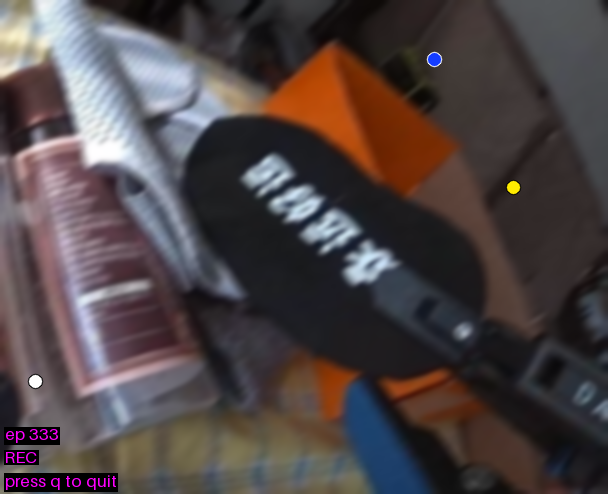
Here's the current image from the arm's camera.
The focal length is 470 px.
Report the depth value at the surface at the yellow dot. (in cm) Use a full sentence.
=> The camera is separated from the surface at the yellow dot by 146.8 centimetres.
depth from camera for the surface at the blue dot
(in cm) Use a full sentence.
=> The range from the camera to the surface at the blue dot is 98.1 centimetres.
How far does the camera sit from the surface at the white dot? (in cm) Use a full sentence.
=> The surface at the white dot sits 11.6 centimetres from the camera.
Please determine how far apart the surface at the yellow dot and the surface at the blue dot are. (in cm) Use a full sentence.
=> Measured point to point, the surface at the yellow dot and the surface at the blue dot are 66.6 centimetres apart.
